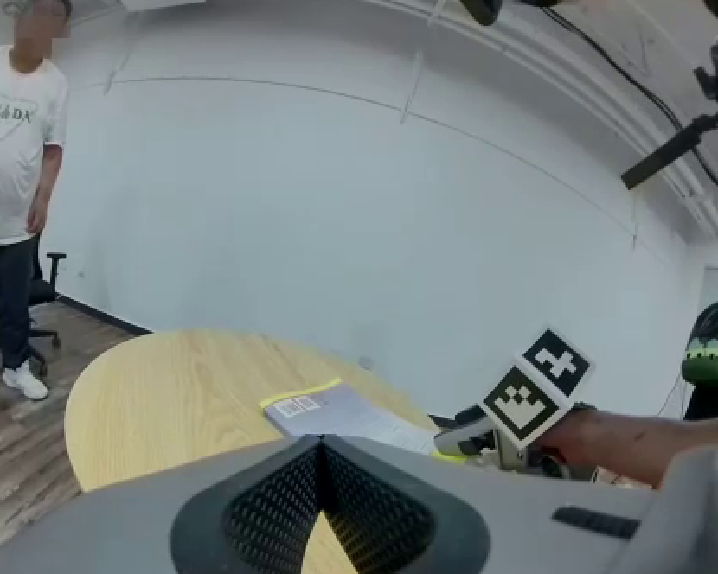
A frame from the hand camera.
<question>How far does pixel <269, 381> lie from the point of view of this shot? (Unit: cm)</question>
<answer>40.8</answer>
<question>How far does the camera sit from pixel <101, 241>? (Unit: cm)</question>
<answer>151.7</answer>
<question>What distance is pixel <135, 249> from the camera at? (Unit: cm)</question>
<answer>156.4</answer>
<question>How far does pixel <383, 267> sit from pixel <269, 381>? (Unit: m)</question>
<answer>1.419</answer>
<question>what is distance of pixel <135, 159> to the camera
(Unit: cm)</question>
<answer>151.2</answer>
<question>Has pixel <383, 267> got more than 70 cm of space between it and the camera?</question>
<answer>Yes</answer>
